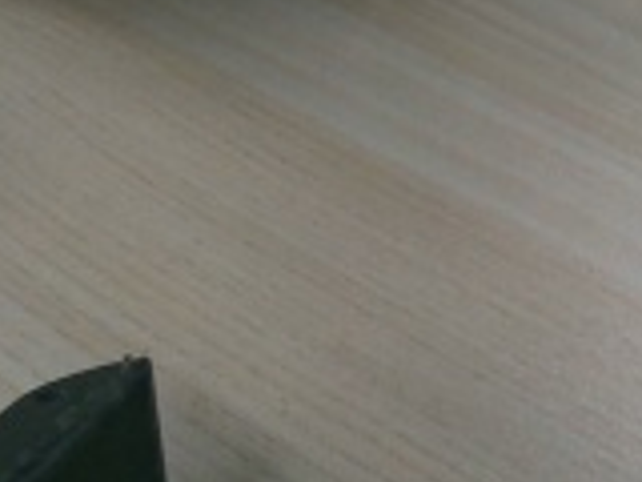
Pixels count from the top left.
Prompt: Pixel 150,279 and pixel 635,407: which is further from the camera? Reply in plain English.
Response: My answer is pixel 150,279.

Prompt: Does pixel 507,206 fall at a range of less than 2 inches from the camera?
Response: no

Prompt: depth from camera for pixel 343,86
Reply in plain English.
Response: The camera is 5.3 inches from pixel 343,86.

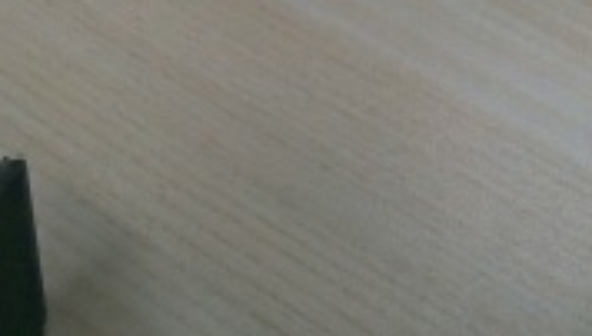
Prompt: Does pixel 167,261 fall at a range of less than 7 inches from the camera?
Response: yes

Prompt: depth from camera for pixel 18,4
Reply in plain English.
Response: The camera is 4.8 inches from pixel 18,4.

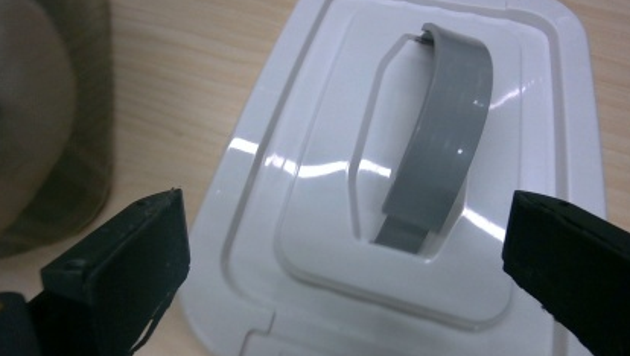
Prompt: Does pixel 337,228 fall at a range of less than 10 inches from the camera?
Response: yes

Prompt: depth from camera for pixel 87,79
Reply in plain English.
Response: The camera is 7.7 inches from pixel 87,79.

